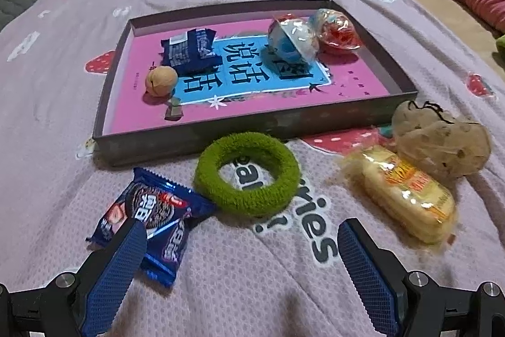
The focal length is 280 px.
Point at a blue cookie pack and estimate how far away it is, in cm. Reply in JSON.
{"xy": [154, 221], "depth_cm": 16.6}
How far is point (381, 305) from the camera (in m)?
0.069
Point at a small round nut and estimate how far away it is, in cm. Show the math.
Location: (161, 81)
Edges: (161, 65), (161, 98)
Size in the image = 98 - 65 = 33 px
Real size ~ 3.3 cm
Distance from the camera = focal length * real size / size in the image = 280 * 3.3 / 33 = 28.0 cm
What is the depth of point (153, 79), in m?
0.257
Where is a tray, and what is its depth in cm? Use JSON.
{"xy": [249, 95], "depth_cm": 27.3}
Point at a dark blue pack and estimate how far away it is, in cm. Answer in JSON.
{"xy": [188, 53], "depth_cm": 28.7}
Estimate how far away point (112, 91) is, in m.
0.266
